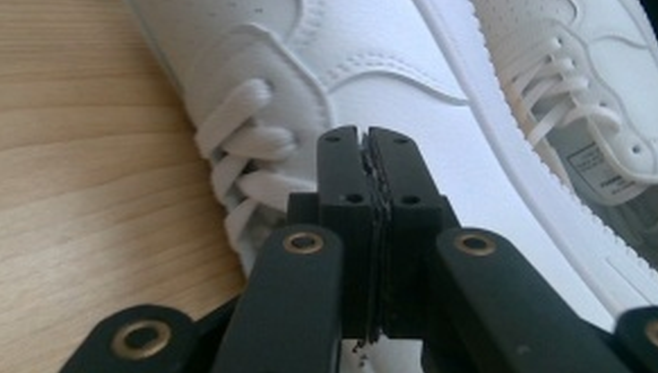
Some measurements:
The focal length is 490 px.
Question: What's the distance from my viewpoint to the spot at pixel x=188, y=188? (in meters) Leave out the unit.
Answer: 0.183

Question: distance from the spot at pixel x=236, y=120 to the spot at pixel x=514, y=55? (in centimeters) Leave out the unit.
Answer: 24.2

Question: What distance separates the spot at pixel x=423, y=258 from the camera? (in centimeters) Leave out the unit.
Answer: 8.4

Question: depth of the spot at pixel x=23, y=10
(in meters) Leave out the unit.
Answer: 0.179

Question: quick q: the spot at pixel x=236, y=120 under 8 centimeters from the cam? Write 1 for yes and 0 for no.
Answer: 0

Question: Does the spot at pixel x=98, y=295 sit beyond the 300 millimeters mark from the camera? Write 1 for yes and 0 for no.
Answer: 0

